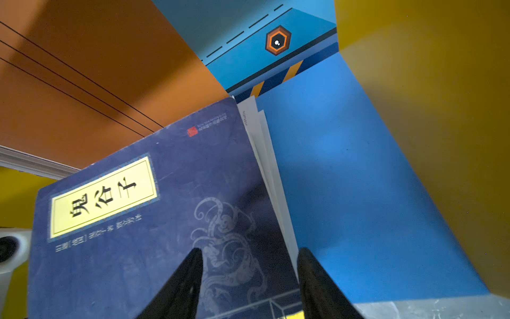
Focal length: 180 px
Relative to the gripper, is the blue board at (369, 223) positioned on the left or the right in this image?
Right
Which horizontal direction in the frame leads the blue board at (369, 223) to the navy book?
Left
